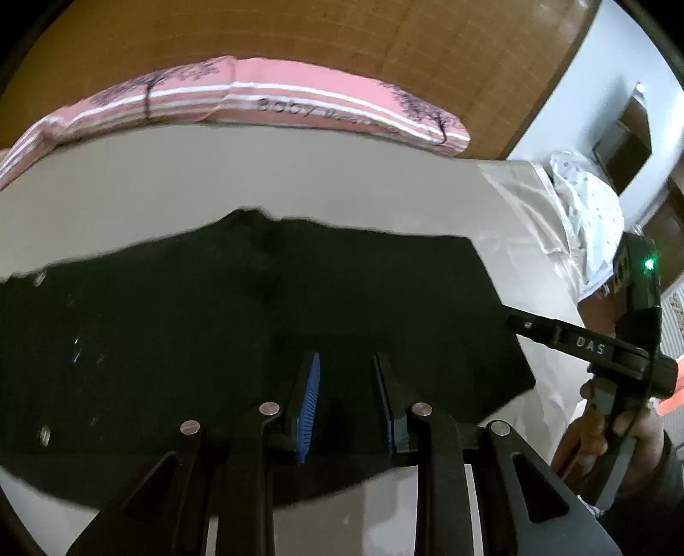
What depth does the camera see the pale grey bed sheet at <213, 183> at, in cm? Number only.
25.7
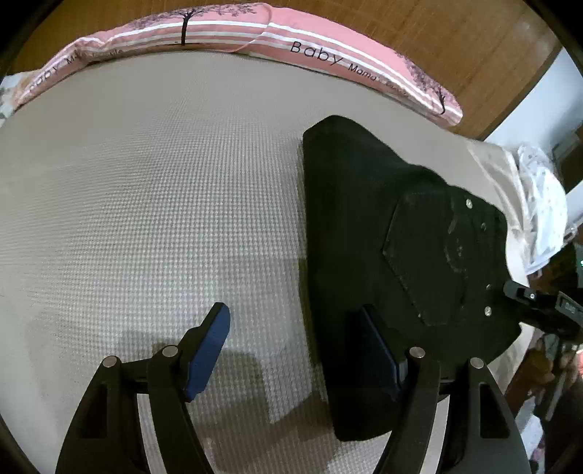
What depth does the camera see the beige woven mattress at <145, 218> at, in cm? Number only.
13.8
